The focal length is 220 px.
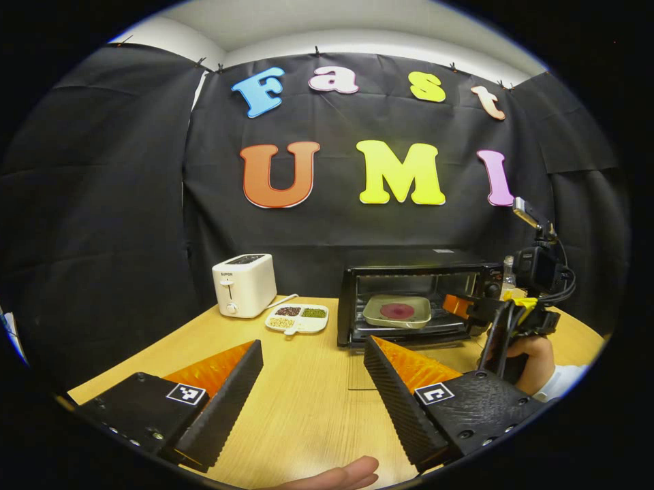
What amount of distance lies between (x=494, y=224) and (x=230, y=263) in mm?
972

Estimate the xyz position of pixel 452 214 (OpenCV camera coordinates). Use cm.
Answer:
(47.6, -13.4, 72.3)

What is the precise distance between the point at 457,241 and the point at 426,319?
49.0cm

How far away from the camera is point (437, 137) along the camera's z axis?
709 mm

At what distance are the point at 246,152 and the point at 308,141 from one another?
24.8 cm

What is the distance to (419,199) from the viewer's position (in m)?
0.75

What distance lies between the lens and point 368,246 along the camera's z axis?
763mm

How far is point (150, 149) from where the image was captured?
1.677 ft

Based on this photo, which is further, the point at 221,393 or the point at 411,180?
the point at 411,180

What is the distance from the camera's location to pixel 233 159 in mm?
738

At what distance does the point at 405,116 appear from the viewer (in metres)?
0.72

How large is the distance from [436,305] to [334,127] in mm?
779

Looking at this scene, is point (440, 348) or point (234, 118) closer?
point (440, 348)

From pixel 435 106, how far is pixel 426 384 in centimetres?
107.4

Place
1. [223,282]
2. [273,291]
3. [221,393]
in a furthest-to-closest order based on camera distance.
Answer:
[273,291]
[223,282]
[221,393]

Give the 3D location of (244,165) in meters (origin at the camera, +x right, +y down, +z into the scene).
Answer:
(-0.312, -0.349, 0.745)

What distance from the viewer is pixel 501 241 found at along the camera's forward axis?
0.70 metres

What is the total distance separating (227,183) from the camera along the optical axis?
744 mm

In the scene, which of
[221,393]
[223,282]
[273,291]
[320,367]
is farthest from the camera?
[273,291]

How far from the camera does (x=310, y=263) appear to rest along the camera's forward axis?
2.524 ft

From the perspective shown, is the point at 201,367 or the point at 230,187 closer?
the point at 201,367

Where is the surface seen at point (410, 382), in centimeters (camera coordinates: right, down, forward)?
(4.2, 7.5, 8.0)

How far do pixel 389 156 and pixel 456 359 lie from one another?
2.521ft
